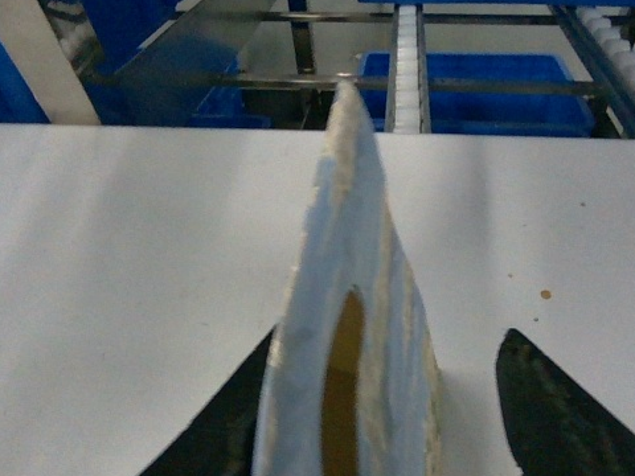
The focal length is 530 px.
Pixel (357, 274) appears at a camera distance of 9.7 centimetres.
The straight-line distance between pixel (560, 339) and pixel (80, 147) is 29.8 centimetres.
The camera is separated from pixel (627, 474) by 6.4 centimetres.
